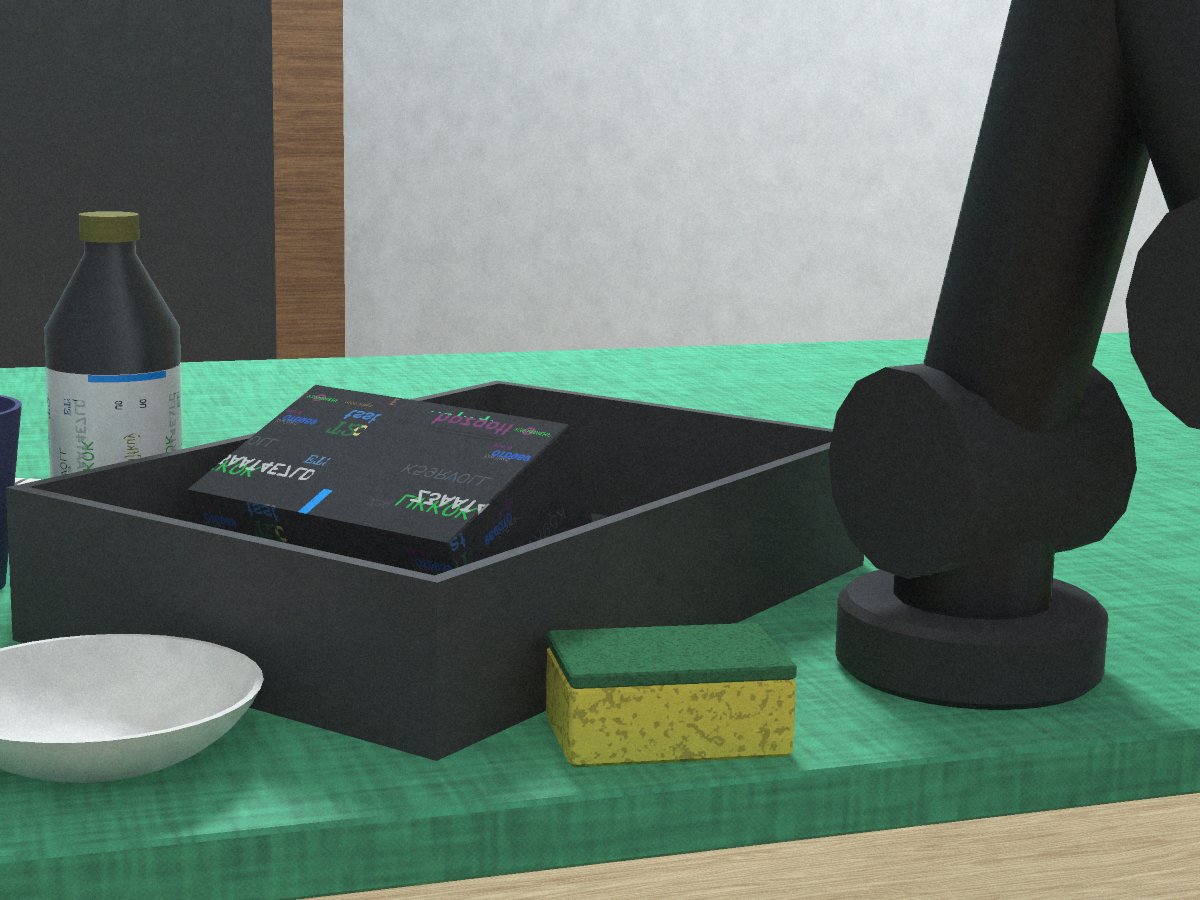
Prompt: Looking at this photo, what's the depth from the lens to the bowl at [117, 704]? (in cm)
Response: Its depth is about 82.6 cm.

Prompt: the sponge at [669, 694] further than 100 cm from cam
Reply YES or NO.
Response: NO

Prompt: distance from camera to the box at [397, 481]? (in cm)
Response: 92.2 cm, roughly.

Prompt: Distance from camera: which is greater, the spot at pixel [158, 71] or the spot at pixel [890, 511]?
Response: The spot at pixel [158, 71] is further.

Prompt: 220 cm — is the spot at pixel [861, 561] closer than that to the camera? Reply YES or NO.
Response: YES

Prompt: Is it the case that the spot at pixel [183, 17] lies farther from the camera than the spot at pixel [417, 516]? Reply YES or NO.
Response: YES

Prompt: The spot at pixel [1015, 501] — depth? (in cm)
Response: Approximately 85.0 cm.

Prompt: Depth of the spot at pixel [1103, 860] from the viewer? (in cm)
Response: I'd say 241.7 cm.

